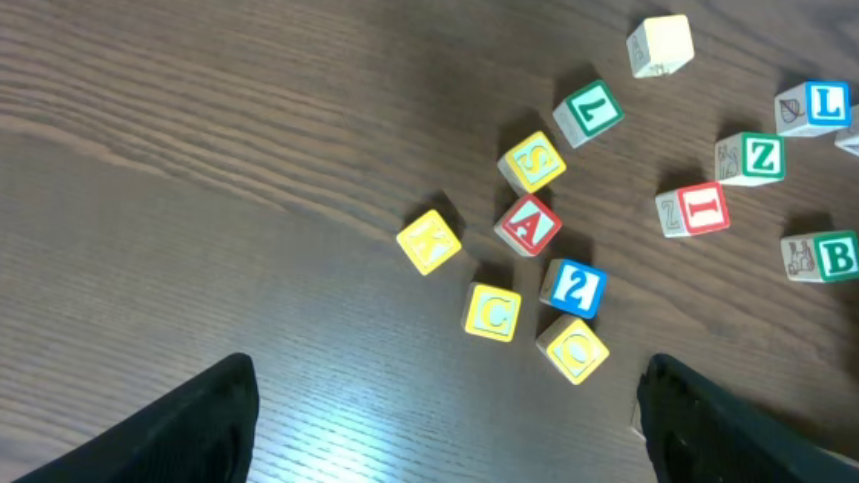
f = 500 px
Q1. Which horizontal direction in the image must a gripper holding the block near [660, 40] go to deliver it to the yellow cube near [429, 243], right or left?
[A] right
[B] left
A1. B

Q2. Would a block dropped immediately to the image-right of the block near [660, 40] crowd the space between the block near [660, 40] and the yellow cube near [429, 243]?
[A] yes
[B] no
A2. B

